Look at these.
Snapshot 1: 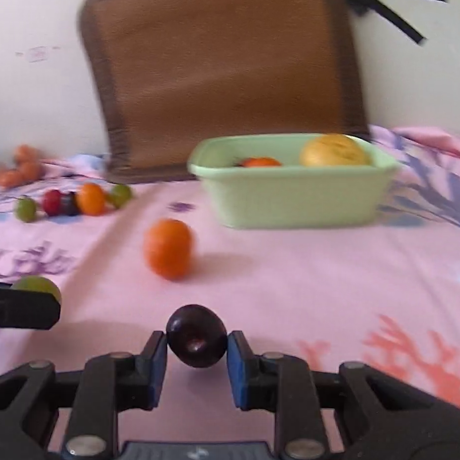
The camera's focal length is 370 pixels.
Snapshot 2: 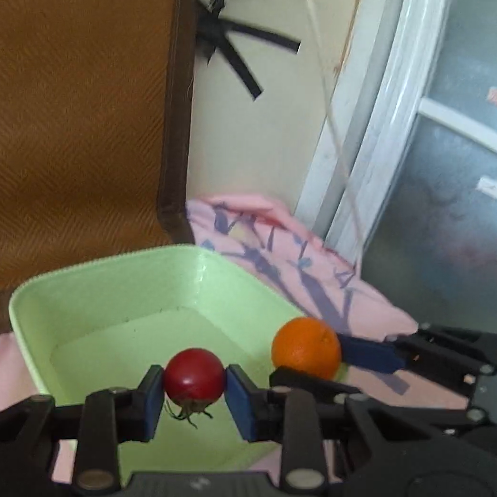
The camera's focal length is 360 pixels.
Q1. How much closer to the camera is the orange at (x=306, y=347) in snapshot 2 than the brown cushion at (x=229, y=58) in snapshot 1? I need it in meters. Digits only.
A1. 0.277

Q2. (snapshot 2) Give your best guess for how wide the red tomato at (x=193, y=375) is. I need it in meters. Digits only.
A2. 0.026

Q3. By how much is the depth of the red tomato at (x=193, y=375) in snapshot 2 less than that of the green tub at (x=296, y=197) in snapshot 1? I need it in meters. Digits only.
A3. 0.135

